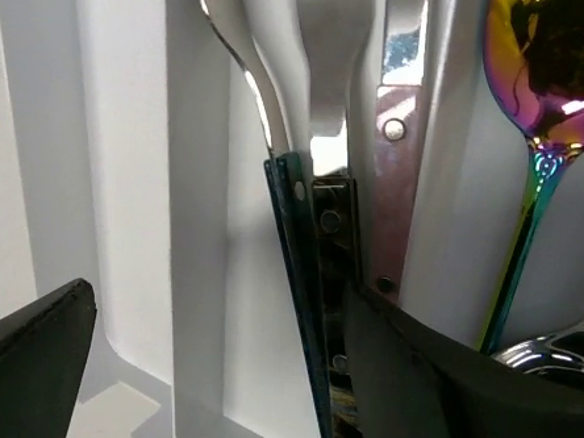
Please report the distance between the lens and the silver fork near x=234, y=29. Answer in inches. Reply in plain English.
Answer:
The depth is 6.4in.
How far must I push the gripper forward so the fingertips line up with the spoon near x=574, y=9 (inches)? Reply in plain English.
Answer:
The spoon near x=574, y=9: 0.5in.
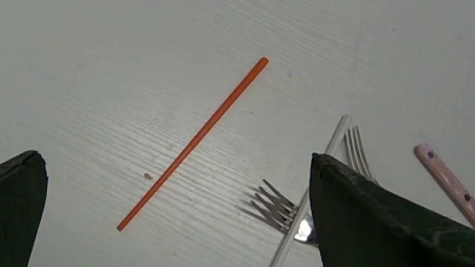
Please report the distance between the lens and the silver fork near x=276, y=208. Answer in inches. Reply in plain English.
Answer:
The depth is 15.0in.
How far must I push the gripper forward so the fingertips line up with the red chopstick (inches)? Reply in plain English.
Answer:
The red chopstick: 8.3in.
